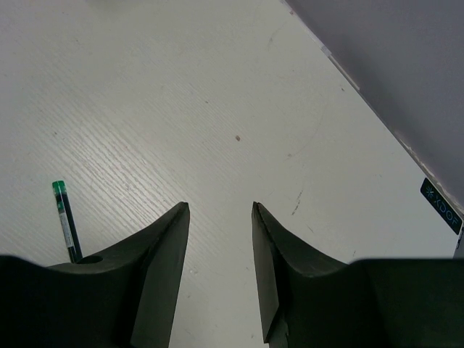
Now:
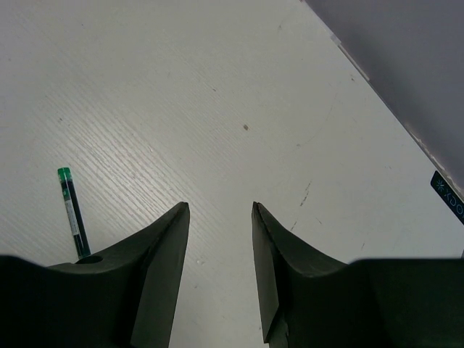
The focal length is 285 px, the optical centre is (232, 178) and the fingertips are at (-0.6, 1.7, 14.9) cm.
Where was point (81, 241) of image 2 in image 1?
[75, 253]
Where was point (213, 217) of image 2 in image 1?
[206, 228]
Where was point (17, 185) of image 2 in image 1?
[12, 198]
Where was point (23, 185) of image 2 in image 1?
[18, 199]
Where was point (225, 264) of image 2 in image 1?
[217, 274]
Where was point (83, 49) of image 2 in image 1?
[78, 64]
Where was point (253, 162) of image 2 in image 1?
[245, 172]
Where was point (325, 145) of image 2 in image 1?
[317, 154]
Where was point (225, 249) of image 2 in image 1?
[217, 259]
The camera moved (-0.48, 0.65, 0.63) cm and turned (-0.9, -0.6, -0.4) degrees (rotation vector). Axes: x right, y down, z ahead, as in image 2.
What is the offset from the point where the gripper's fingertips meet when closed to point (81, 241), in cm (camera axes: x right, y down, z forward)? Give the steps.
Same point in image 1: (75, 253)
Lens distortion: small
With the camera's turn undone = (75, 253) rotated by (0.9, 0.6, 0.4) degrees = (79, 247)
Disparity in y = 247 - 241 = 6 px, too small to triangulate
Depth by eye: about 24.1 cm
Right of the camera = (x - centre x) * depth / focal length = (81 - 232) * 24.1 / 285 = -12.8 cm
Down from the camera = (y - centre y) * depth / focal length = (241 - 178) * 24.1 / 285 = 5.3 cm
Offset = (right, down, depth) - fingertips = (-12.8, 5.3, 24.1) - (-0.6, 1.7, 14.9) = (-12.2, 3.6, 9.2) cm
Between the fingers? no
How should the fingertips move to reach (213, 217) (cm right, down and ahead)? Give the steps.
Same point in image 1: (206, 228)
Lens distortion: small
With the camera's turn undone = (206, 228) rotated by (0.9, 0.6, 0.4) degrees = (209, 223)
Disparity in y = 223 - 217 = 6 px, too small to triangulate
Depth by eye: about 29.3 cm
Right of the camera = (x - centre x) * depth / focal length = (213 - 232) * 29.3 / 285 = -2.0 cm
Down from the camera = (y - centre y) * depth / focal length = (217 - 178) * 29.3 / 285 = 4.0 cm
Offset = (right, down, depth) - fingertips = (-2.0, 4.0, 29.3) - (-0.6, 1.7, 14.9) = (-1.4, 2.3, 14.4) cm
Between the fingers? no
